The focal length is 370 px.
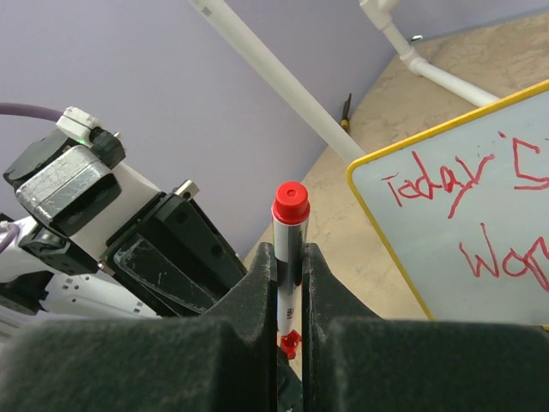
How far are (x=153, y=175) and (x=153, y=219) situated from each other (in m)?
0.563

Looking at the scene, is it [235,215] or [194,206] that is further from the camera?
[235,215]

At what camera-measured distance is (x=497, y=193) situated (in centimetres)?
27.7

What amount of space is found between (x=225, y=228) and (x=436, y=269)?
22.20 inches

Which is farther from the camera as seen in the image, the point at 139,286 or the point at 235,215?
the point at 235,215

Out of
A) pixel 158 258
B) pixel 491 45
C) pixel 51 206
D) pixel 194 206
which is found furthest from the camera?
pixel 491 45

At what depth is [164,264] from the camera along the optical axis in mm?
232

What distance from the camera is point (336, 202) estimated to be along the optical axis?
712 millimetres

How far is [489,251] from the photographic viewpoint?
0.307m

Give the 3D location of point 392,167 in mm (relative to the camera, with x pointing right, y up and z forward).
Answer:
(102, 33, 318)

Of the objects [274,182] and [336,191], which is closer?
[336,191]

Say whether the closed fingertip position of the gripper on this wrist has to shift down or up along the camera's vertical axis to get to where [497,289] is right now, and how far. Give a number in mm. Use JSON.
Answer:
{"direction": "down", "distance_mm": 47}

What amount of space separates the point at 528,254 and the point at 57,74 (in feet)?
2.464

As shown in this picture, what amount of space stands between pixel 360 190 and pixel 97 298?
0.403m

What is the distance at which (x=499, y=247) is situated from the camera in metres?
0.299

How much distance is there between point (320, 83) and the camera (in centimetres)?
86.6

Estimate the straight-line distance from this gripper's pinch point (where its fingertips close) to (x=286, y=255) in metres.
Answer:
0.034

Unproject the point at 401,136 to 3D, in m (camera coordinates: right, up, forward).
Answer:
(0.237, 0.130, 0.681)

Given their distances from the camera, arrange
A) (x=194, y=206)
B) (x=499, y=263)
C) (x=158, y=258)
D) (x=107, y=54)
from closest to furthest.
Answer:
1. (x=158, y=258)
2. (x=194, y=206)
3. (x=499, y=263)
4. (x=107, y=54)

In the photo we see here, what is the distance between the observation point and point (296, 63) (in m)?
0.835

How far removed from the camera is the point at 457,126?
10.56 inches

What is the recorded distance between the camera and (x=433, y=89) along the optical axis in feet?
2.270

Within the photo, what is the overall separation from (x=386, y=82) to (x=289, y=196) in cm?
83.5

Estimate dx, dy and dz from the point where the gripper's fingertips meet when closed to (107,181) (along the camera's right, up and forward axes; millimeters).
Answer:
(-97, 41, 60)

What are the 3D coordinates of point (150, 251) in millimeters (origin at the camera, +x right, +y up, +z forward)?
(-74, -28, 227)

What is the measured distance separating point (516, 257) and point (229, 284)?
0.772 ft

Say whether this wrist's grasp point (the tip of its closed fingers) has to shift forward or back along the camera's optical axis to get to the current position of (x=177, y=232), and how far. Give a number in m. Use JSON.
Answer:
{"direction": "forward", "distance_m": 0.089}
